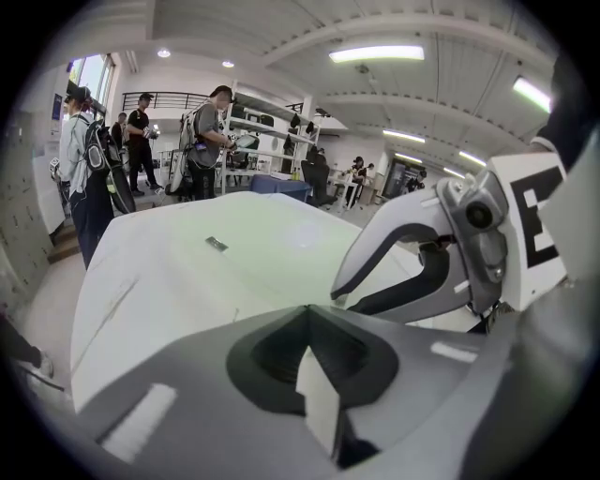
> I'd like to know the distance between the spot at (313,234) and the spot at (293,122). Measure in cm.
281.0 centimeters.
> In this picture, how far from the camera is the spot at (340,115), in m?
3.491 meters.
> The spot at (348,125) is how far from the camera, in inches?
158.0 inches.
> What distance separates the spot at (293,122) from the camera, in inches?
85.5 inches.
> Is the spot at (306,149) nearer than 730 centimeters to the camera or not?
Yes.
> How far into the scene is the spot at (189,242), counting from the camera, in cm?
23.9 centimeters.
